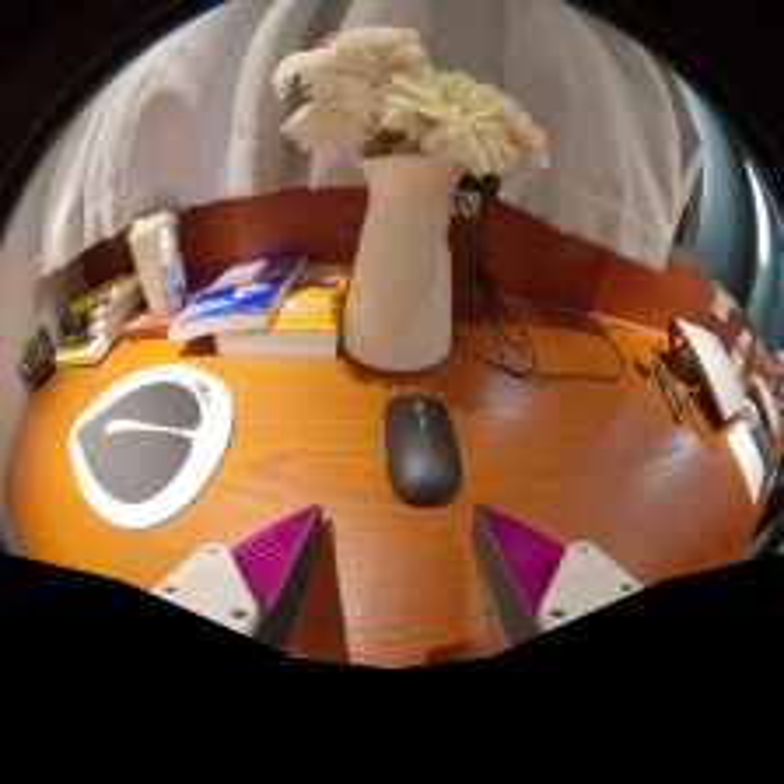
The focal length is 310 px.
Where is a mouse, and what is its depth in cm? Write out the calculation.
Position in the image: (421, 446)
Endpoints: (386, 449), (456, 449)
Size in the image = 456 - 386 = 70 px
Real size ~ 5.3 cm
Distance from the camera = focal length * real size / size in the image = 310 * 5.3 / 70 = 23.5 cm
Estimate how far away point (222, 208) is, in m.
0.38
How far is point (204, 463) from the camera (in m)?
0.22
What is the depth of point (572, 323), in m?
0.47
